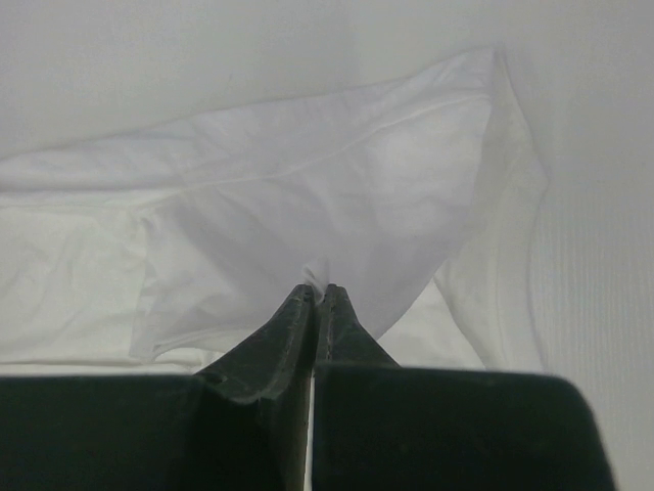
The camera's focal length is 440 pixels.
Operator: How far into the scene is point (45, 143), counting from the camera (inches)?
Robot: 12.7 in from the camera.
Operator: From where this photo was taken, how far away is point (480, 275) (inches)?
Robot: 11.2 in or so.
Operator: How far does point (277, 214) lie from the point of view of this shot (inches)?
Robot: Close to 11.8 in.
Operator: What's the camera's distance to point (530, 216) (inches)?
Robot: Estimated at 11.0 in.
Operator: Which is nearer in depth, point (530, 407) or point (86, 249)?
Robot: point (530, 407)
